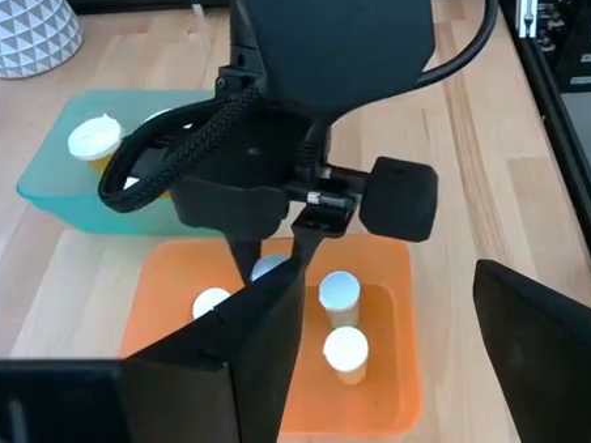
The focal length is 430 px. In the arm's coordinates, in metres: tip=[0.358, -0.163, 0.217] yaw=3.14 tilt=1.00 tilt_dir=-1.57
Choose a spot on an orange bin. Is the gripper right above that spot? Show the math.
Orange bin: at (370, 409)
Going straight down, the gripper lands at: (370, 439)
Offset right in the image: about 0.001 m
Offset up in the image: about 0.019 m
Image right, in the arm's axes = (cos(yaw), sin(yaw)) = (cos(3.14), sin(3.14)) = (-1.000, 0.002)
Image up, in the arm's axes = (-sin(yaw), cos(yaw)) = (-0.002, -1.000)
Move = offset right * image right + offset up * image up = 0.001 * (-1.000, 0.002) + 0.019 * (-0.002, -1.000) = (-0.001, -0.019) m
Target = tip + move = (0.358, -0.163) + (-0.001, -0.019) = (0.357, -0.182) m
Length of the move = sqrt((-0.001)^2 + (-0.019)^2) = 0.019 m
Lined up (within 0.02 m)? 0.019 < 0.02, so yes
